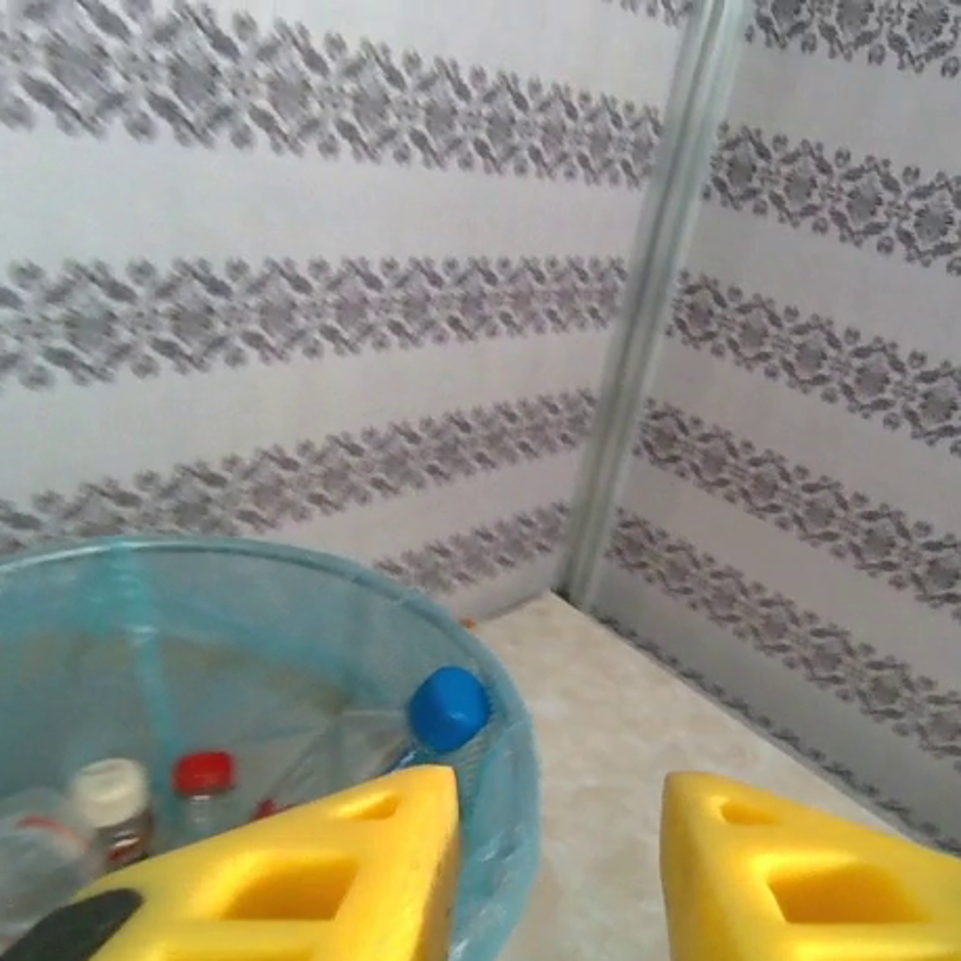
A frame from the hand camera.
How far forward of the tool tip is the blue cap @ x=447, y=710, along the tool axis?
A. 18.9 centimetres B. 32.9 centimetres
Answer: A. 18.9 centimetres
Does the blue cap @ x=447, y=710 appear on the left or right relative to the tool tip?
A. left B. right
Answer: A. left
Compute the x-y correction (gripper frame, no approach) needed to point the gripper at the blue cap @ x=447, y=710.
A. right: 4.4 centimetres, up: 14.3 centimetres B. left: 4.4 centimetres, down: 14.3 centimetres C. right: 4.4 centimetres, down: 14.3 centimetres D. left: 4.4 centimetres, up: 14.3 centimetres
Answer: B. left: 4.4 centimetres, down: 14.3 centimetres
